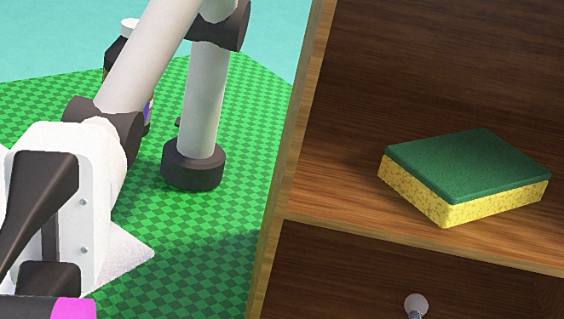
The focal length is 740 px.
- depth to the point at 561,270 (metres): 0.48
- depth to the point at 149,124 (metres): 0.88
- more remote of the point at 59,246 and the bulb near 415,309: bulb near 415,309
- depth excess of the point at 338,245 over the sponge near 463,176 (metres): 0.26
- depth to the point at 433,75 (metres): 0.67
- nearer of the point at 204,169 and the point at 525,50: point at 525,50
- true distance the point at 59,246 to the bulb near 415,309 (metres): 0.34
